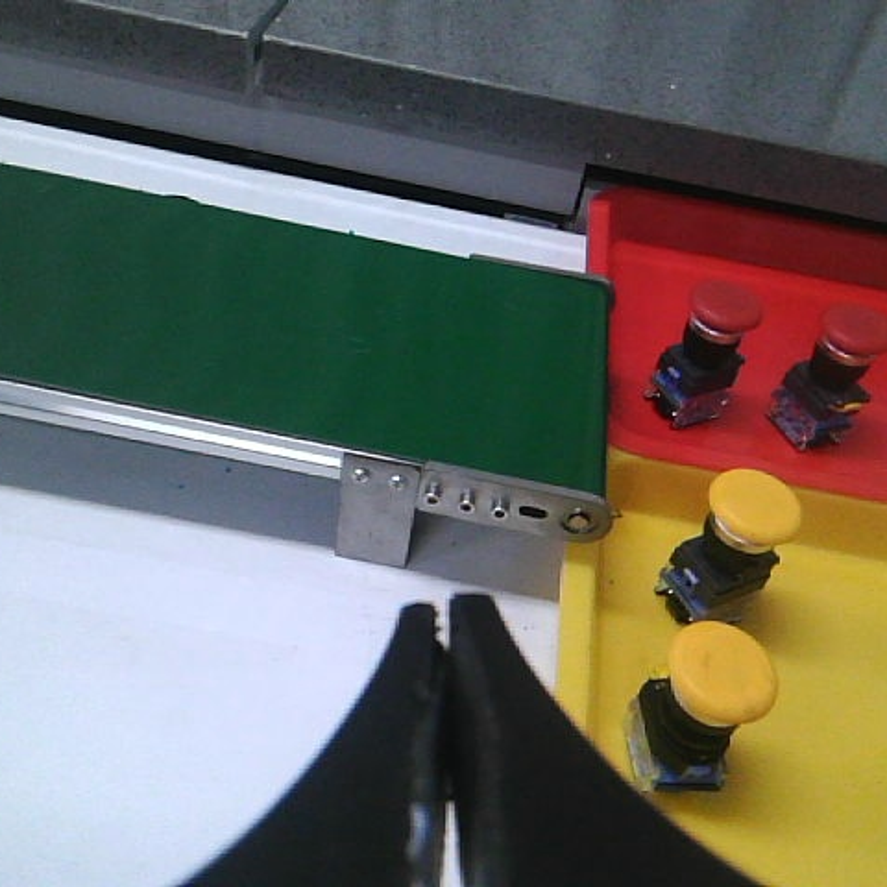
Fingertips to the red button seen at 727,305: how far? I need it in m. 0.381 m
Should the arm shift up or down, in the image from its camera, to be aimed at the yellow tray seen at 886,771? Down
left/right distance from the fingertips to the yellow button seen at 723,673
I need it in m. 0.092 m to the right
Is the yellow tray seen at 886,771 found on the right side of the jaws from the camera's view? Yes
